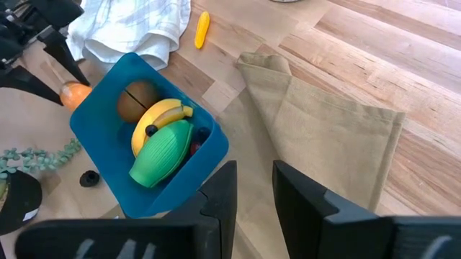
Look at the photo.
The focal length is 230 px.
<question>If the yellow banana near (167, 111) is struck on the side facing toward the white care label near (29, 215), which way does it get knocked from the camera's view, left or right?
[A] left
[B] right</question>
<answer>B</answer>
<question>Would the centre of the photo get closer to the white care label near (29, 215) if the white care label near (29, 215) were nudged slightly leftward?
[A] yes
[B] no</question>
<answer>B</answer>
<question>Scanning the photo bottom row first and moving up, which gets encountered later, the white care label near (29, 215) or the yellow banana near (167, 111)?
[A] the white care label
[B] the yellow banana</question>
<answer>B</answer>
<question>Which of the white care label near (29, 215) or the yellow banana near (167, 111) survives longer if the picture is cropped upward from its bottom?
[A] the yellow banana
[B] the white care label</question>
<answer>A</answer>
